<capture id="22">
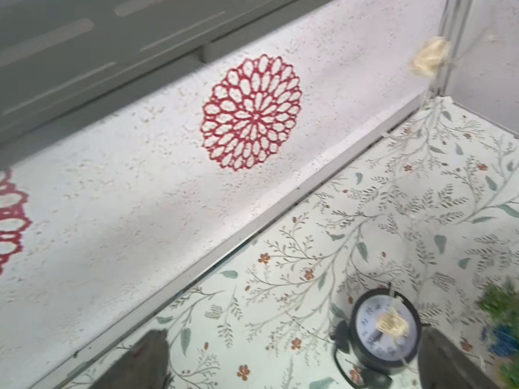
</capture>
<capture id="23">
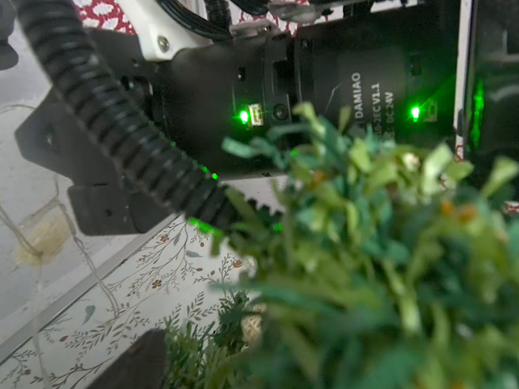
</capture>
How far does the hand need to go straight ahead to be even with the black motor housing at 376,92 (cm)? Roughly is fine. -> 3
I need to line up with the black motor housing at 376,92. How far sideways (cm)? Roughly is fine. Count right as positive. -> 2
